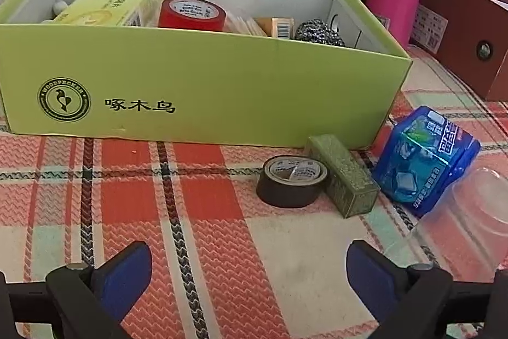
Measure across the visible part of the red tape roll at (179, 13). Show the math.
True size ≈ 4.6 cm
Edge pixels: (160, 11), (226, 16)
Size in pixels = √((226 - 160)² + (16 - 11)²) = 66 px
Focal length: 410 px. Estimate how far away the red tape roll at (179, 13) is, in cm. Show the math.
Distance from the camera = focal length × true size / size in pixels = 410 × 4.6 / 66 = 28.6 cm
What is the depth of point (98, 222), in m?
0.215
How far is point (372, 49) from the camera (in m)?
0.309
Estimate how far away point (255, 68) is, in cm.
24.7
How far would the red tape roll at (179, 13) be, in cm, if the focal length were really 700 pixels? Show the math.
Distance from the camera = focal length × true size / size in pixels = 700 × 4.6 / 66 = 48.8 cm
